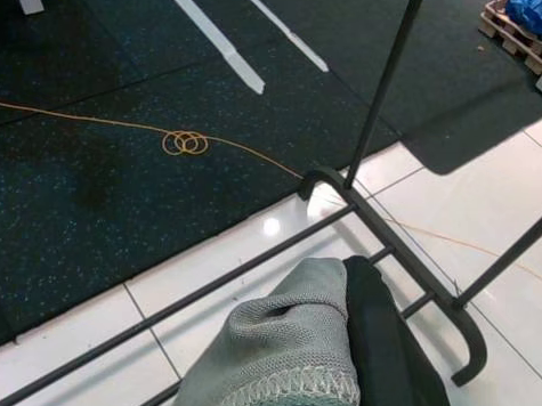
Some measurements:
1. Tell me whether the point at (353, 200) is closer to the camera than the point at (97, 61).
yes
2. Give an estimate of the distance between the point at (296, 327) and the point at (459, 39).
The distance is about 153.1 centimeters.
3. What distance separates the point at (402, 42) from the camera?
Somewhere near 63.1 centimeters.
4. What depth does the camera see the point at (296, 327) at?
I'd estimate 7.2 centimeters.
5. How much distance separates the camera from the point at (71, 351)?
Approximately 74.0 centimeters.
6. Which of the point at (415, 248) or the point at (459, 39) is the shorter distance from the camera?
The nearer one is the point at (415, 248).
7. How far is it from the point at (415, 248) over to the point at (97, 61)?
Roughly 84.4 centimeters.
